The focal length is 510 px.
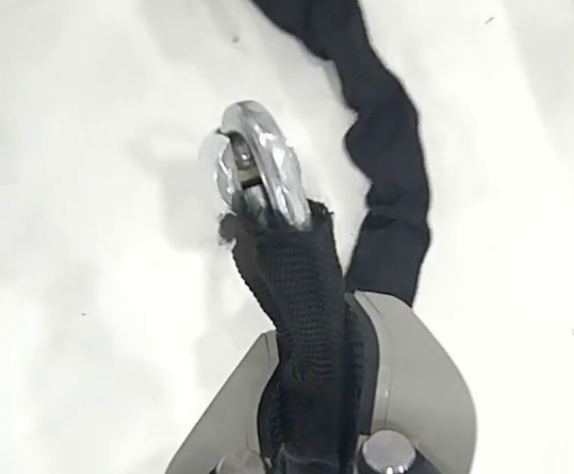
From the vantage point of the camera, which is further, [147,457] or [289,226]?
[147,457]

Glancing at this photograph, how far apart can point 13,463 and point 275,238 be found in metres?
0.216

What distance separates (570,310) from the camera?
0.243 m

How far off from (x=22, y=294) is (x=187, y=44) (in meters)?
0.129

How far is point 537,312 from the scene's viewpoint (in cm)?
24.2

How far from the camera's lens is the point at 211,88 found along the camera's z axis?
231 millimetres

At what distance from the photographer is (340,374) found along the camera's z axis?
10.4cm

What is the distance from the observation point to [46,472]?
0.772ft

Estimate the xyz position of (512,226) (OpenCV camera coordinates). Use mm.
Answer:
(107, -6, 239)

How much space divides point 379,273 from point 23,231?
15.4 cm

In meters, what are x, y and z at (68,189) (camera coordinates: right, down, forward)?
(-0.093, -0.019, 0.231)

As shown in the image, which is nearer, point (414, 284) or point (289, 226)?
point (289, 226)

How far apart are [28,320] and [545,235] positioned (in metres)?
0.244

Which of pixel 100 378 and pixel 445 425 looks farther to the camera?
pixel 100 378

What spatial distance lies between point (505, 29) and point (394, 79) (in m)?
0.058

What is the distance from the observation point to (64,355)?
0.767 ft

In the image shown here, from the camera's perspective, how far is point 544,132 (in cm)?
23.8

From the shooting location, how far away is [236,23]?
0.230 metres

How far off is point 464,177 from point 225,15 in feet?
0.405

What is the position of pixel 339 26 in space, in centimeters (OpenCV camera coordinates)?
(2.0, -8.3, 21.8)

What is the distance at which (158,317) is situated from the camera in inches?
9.24
